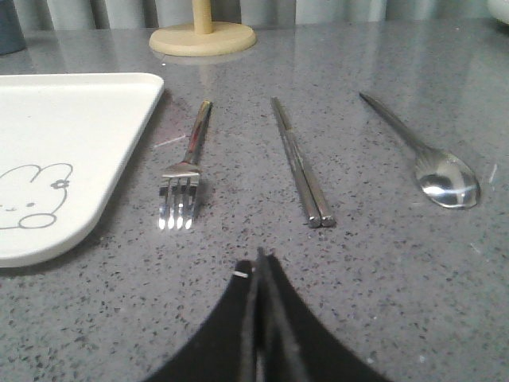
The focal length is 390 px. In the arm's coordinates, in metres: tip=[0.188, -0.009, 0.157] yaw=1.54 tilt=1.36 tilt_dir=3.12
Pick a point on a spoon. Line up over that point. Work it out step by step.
Spoon: at (433, 163)
Going straight down, the gripper lands: below the picture
Gap right in the picture ≈ 0.113 m
Gap up in the picture ≈ 0.142 m
Picture right, in the arm's axes = (cos(yaw), sin(yaw)) = (cos(1.54), sin(1.54)) = (0.031, 1.000)
Picture up, in the arm's axes = (-sin(yaw), cos(yaw)) = (-1.000, 0.031)
Move = gap right · picture right + gap up · picture up = 0.113 · (0.031, 1.000) + 0.142 · (-1.000, 0.031) = (-0.138, 0.117) m
Target = tip + move = (0.188, -0.009) + (-0.138, 0.117) = (0.050, 0.108) m
Length of the move = √((-0.138)² + 0.117²) = 0.181 m
Already lined up (within 0.02 m)? 0.181 ≥ 0.02, so no
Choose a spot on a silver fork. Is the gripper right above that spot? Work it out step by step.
Silver fork: at (184, 170)
Going straight down, the gripper lands: below the picture
Gap right in the picture ≈ -0.048 m
Gap up in the picture ≈ 0.133 m
Picture right, in the arm's axes = (cos(yaw), sin(yaw)) = (cos(1.54), sin(1.54)) = (0.031, 1.000)
Picture up, in the arm's axes = (-sin(yaw), cos(yaw)) = (-1.000, 0.031)
Move = gap right · picture right + gap up · picture up = -0.048 · (0.031, 1.000) + 0.133 · (-1.000, 0.031) = (-0.134, -0.044) m
Target = tip + move = (0.188, -0.009) + (-0.134, -0.044) = (0.054, -0.053) m
Length of the move = √((-0.134)² + (-0.044)²) = 0.141 m
Lined up (within 0.02 m)? 0.141 ≥ 0.02, so no
